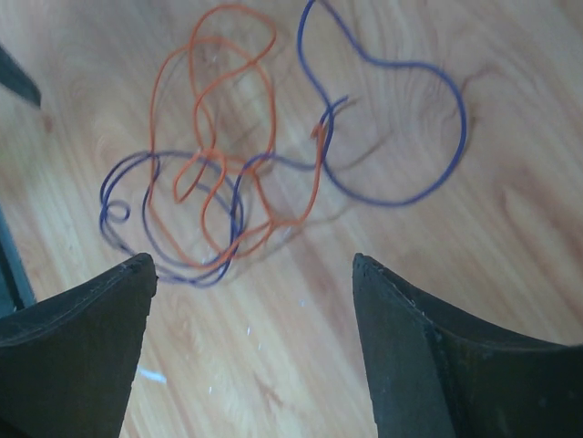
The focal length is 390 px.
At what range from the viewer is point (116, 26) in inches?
9.75

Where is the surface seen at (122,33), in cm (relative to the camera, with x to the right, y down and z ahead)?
(-11.0, -12.1, 24.5)

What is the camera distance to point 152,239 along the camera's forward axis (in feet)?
0.83

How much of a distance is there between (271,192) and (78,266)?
0.623ft

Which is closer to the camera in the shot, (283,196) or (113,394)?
(113,394)

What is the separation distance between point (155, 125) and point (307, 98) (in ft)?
0.35

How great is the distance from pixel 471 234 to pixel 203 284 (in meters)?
0.15

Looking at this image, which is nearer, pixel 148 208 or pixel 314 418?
pixel 314 418

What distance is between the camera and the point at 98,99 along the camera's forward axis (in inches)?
10.38

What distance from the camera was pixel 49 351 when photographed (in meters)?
0.08

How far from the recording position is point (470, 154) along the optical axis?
0.521ft

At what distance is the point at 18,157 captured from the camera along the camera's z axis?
0.32 m

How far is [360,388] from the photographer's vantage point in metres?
0.19

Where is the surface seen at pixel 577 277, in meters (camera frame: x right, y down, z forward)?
(0.103, 0.021, 0.147)

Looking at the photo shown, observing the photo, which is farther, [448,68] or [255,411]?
[255,411]

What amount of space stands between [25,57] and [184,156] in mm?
196

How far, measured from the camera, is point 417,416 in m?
0.08
